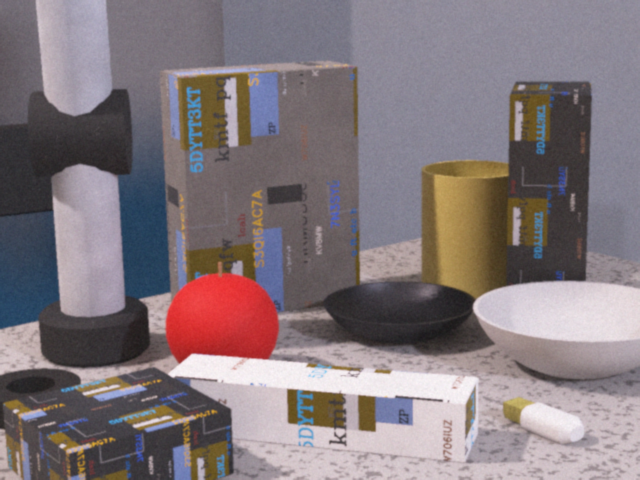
distant one of the surface at (278, 299), the plug seen at (544, 420)	surface at (278, 299)
distance between the surface at (584, 53) and the box seen at (341, 406) (cm)	340.3
depth order the surface at (584, 53) vs the bowl seen at (565, 320) - farther	surface at (584, 53)
the mug seen at (464, 225) camera range (cm)	103.1
depth offset the surface at (265, 355) relative to the surface at (16, 441) (cm)	14.2
the box seen at (341, 406) camera depth (cm)	72.8
